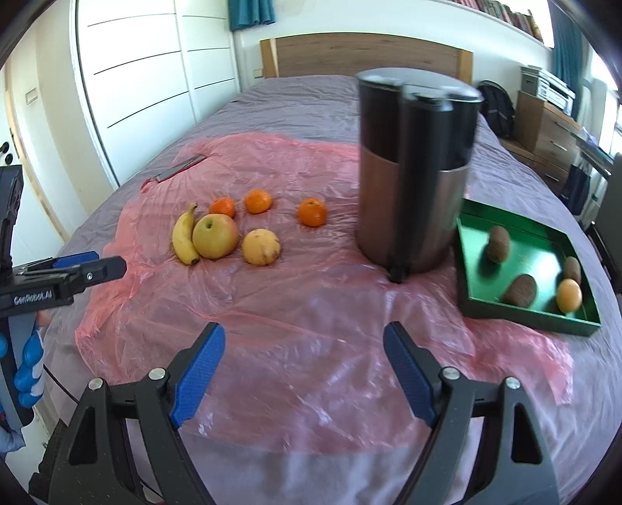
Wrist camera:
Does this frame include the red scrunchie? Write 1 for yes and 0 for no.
0

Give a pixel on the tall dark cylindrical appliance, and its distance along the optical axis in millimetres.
(416,175), 140 millimetres

